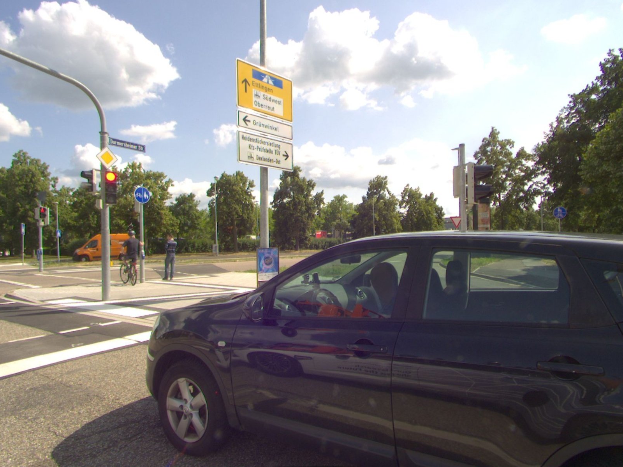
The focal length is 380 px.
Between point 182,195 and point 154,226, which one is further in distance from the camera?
point 182,195

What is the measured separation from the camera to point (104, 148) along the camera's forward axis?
988 cm

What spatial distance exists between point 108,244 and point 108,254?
0.81m

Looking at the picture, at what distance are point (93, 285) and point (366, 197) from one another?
58.9 meters

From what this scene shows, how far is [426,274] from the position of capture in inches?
79.5

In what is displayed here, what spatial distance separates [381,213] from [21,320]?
6156cm

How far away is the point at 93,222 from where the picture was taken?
158 ft

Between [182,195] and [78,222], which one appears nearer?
[182,195]

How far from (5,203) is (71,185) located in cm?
1113

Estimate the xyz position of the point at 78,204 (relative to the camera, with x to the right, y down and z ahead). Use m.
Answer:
(-36.20, -4.26, 60.10)

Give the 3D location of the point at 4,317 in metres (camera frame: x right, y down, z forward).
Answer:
(-6.26, 1.64, 7.86)

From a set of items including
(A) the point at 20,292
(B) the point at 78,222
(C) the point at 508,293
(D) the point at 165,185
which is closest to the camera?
(C) the point at 508,293

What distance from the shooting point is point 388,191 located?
67735mm

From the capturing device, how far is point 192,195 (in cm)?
4958

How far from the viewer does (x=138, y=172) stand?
1615 inches

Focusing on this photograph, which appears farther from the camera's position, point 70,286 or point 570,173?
point 570,173

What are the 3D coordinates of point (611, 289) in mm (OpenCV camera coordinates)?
(1261, 227, 1580)

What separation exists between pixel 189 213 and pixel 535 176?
38324mm

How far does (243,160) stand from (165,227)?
35309 mm

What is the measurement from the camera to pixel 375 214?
2517 inches

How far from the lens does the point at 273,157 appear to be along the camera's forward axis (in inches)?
416

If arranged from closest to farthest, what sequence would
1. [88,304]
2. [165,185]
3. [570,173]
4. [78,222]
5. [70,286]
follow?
[88,304]
[70,286]
[570,173]
[165,185]
[78,222]

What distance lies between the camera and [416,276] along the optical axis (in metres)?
2.04
